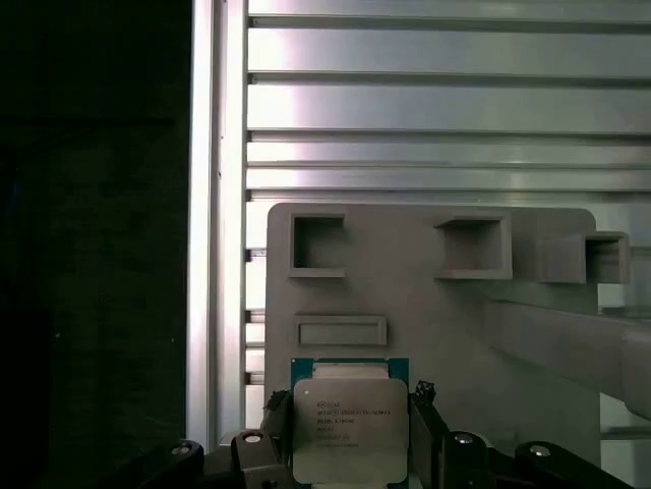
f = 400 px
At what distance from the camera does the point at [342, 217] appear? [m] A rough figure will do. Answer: about 0.22 meters
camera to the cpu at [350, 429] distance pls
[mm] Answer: about 149 millimeters
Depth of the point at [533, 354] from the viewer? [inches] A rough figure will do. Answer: about 8 inches
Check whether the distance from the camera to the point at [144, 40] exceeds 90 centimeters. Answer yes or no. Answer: yes
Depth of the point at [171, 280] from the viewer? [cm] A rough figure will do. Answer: about 109 centimeters
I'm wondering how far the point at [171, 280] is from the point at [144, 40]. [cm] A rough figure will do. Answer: about 68 centimeters
